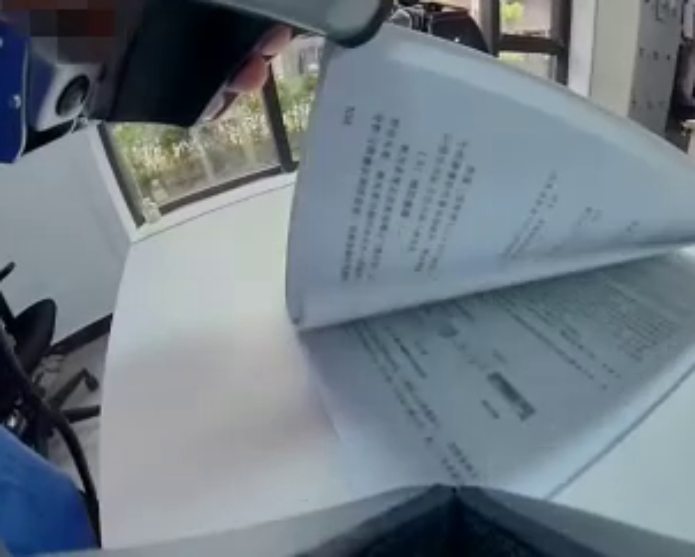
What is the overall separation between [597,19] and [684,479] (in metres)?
3.712

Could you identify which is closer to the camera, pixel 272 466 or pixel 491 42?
pixel 272 466

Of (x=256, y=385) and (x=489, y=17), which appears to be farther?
(x=489, y=17)

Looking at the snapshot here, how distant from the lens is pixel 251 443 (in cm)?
15.8

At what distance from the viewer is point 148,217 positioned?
2005mm

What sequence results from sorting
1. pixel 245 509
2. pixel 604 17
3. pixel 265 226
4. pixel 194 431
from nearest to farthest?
1. pixel 245 509
2. pixel 194 431
3. pixel 265 226
4. pixel 604 17

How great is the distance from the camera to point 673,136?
2.607m

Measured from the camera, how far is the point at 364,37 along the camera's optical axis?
0.115 m

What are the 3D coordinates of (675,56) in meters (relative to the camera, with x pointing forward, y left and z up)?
(2.100, -2.944, 2.359)

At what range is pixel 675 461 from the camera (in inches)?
3.36

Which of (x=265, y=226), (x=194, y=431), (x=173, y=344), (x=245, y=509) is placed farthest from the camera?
(x=265, y=226)

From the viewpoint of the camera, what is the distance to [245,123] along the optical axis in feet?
7.024

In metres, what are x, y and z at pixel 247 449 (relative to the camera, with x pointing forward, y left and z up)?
(0.156, 0.050, -0.078)

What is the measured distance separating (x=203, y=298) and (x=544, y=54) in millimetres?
3618

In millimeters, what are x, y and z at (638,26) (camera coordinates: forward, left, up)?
(1850, -2146, 2198)

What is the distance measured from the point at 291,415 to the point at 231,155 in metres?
2.305

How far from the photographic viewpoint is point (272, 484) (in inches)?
5.41

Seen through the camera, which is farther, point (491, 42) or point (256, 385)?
point (491, 42)

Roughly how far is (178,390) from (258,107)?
7.428 ft

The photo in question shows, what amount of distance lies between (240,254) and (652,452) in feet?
1.118

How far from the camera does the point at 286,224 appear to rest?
0.373m

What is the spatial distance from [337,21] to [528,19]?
3508 mm

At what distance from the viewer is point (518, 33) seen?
2.442 metres
